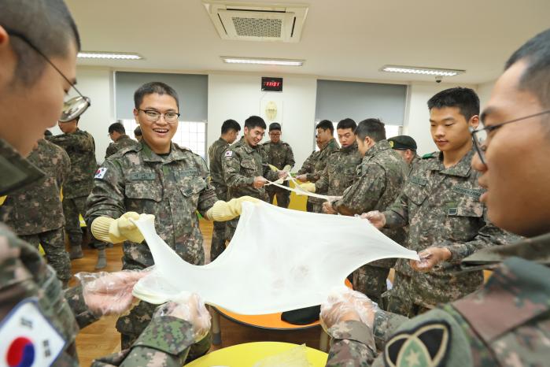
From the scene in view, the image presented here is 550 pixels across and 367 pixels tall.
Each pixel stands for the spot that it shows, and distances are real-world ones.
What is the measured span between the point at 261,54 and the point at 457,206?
419 centimetres

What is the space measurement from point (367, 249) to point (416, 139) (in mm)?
6021

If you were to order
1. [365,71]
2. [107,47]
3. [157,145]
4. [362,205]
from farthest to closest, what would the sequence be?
[365,71] > [107,47] > [362,205] > [157,145]

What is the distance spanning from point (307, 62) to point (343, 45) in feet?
3.44

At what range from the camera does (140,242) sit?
1.32 meters

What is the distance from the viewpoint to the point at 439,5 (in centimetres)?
290

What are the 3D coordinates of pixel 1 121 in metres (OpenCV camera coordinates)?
(-0.46, -0.10, 0.50)

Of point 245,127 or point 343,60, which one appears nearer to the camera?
point 245,127

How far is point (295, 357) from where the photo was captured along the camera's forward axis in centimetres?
109

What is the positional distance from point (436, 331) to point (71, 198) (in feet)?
14.1

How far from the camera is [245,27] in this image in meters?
3.60

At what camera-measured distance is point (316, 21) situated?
11.2 feet

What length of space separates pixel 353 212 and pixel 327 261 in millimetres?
1336

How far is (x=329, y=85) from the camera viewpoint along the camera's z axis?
6.35m

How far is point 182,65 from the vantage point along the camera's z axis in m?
5.74

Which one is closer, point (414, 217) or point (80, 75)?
point (414, 217)

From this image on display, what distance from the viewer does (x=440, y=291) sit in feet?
4.96

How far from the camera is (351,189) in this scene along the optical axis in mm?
2523

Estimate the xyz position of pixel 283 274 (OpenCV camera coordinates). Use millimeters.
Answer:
(38, 398, 1301)

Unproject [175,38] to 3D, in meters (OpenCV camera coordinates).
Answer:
(-1.42, -2.05, 4.21)

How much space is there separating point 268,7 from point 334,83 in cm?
359

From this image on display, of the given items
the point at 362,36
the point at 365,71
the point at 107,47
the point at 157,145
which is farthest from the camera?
the point at 365,71
